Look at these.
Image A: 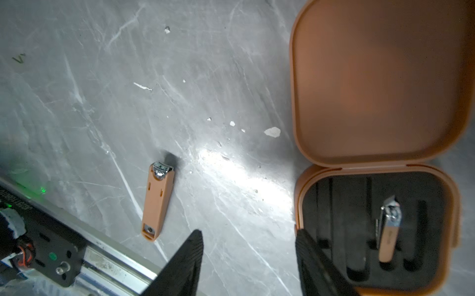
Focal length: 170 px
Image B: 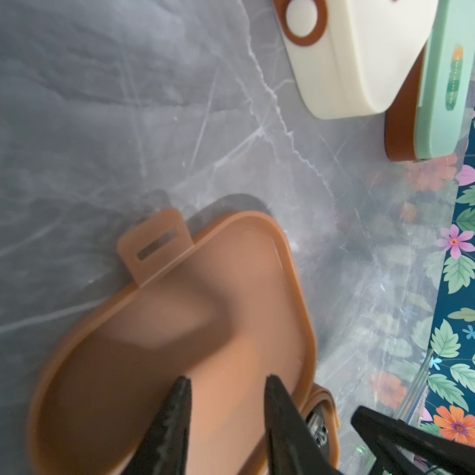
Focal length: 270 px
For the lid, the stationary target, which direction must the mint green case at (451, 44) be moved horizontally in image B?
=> left
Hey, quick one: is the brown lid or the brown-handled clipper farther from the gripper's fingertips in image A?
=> the brown lid
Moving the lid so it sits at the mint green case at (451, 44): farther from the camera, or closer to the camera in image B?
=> farther
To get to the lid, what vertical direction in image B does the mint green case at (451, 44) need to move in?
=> down
